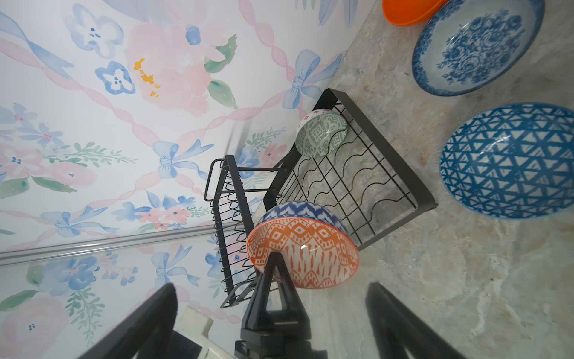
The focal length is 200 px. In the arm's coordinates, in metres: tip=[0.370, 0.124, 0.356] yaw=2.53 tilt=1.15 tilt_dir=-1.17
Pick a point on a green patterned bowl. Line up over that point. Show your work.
Green patterned bowl: pixel (323, 127)
Where the gripper would land: (504, 227)
Offset right in the image ≈ -0.279 m
Offset up in the image ≈ 0.185 m
Image right, in the arm's axes = (cos(yaw), sin(yaw)) = (cos(2.53), sin(2.53)) = (-0.819, 0.574)
Image up, in the arm's axes = (-sin(yaw), cos(yaw)) = (-0.574, -0.819)
Move = offset right · image right + offset up · image up = -0.279 · (-0.819, 0.574) + 0.185 · (-0.574, -0.819) = (0.122, -0.312) m
Target = tip + move = (0.370, 0.124) + (0.122, -0.312) = (0.492, -0.188) m
Distance to move = √(0.122² + (-0.312)²) = 0.335 m
Already lined up (within 0.02 m)? 0.335 ≥ 0.02, so no
